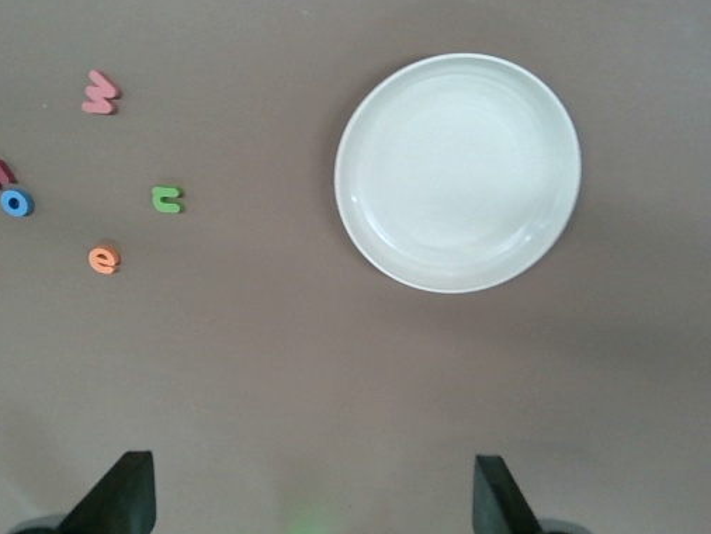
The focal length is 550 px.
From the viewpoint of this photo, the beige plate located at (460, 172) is 0.46 m away.
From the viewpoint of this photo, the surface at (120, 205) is 0.50 m away.
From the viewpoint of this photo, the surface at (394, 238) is 0.49 m away.
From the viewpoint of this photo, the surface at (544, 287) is 0.50 m away.
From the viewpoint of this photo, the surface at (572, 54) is 0.43 m away.
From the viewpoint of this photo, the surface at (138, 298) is 0.54 m away.
